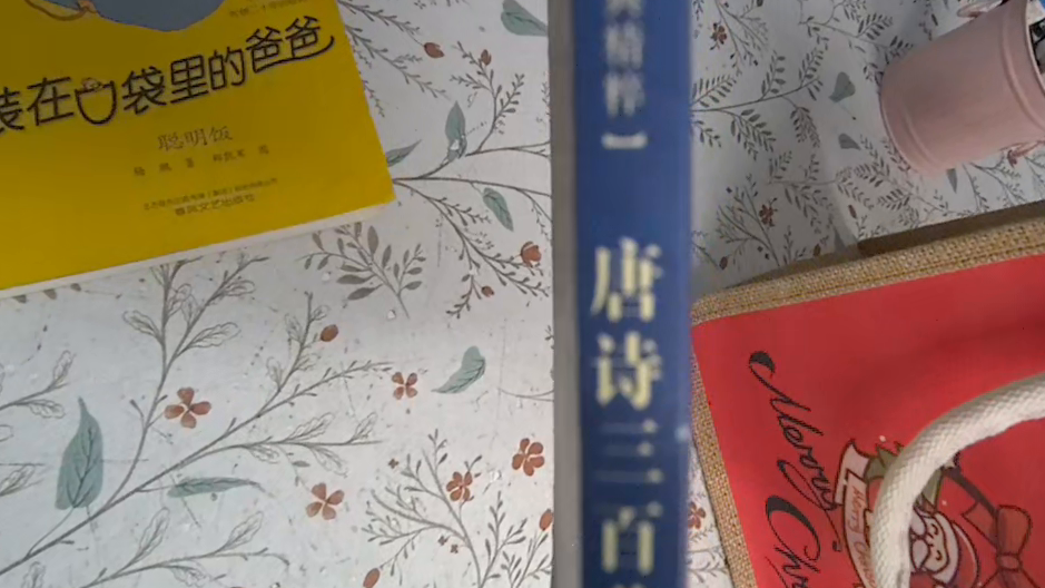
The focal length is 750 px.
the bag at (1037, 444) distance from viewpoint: 27.1 centimeters.
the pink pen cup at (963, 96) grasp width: 10.8 centimeters.
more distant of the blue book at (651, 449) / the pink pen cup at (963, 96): The pink pen cup.
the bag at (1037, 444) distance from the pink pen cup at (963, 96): 31.0 centimeters.
